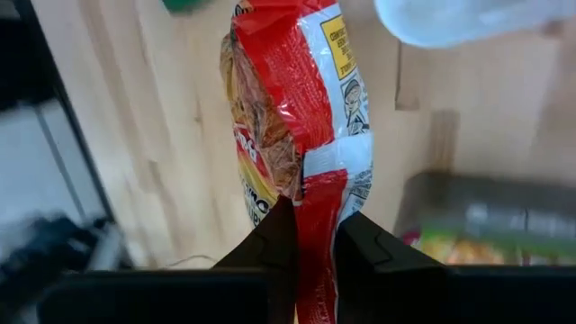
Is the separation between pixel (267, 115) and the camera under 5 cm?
No
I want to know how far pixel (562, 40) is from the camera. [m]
0.167 m
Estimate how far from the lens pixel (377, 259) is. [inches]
2.5 in
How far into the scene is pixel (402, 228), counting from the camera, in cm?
17.3 cm
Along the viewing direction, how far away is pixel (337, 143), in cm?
7.6 cm
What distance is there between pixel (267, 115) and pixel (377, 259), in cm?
4.6 cm
